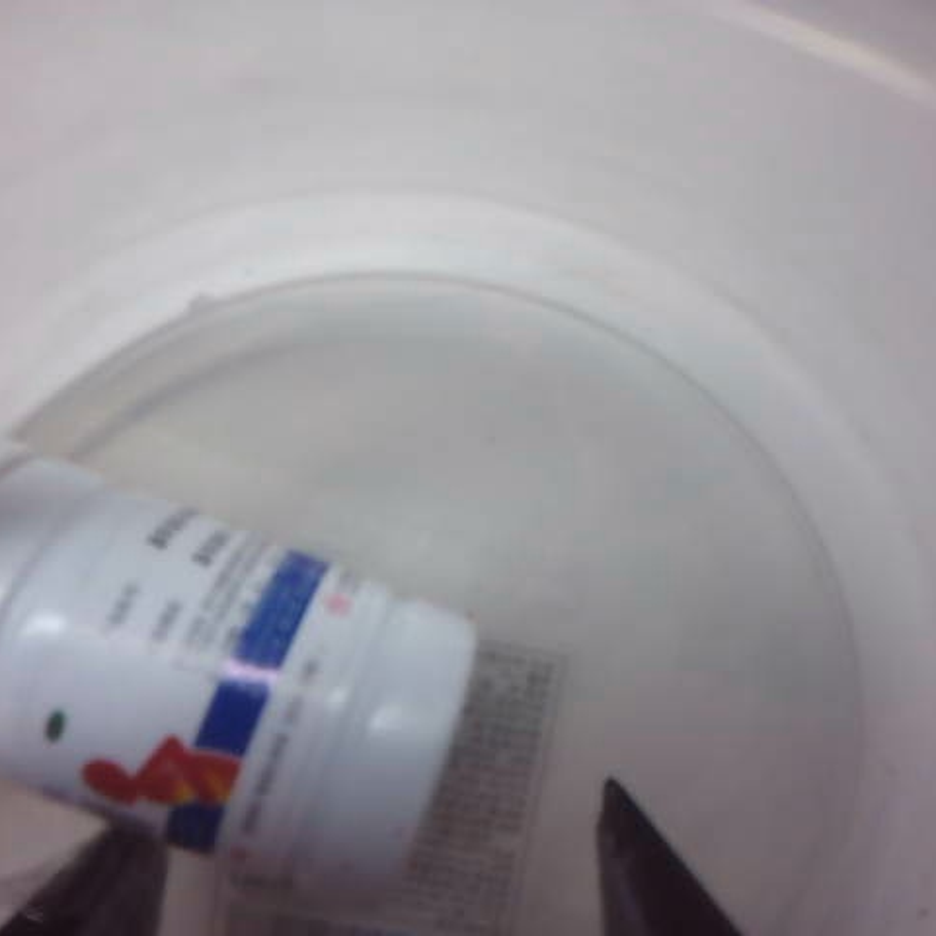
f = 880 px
> what correction lines the end effector up with the small white medicine bottle @ (158, 683)? horizontal and vertical
(Unit: inches)
Left: 0.7 in / up: 0.9 in.
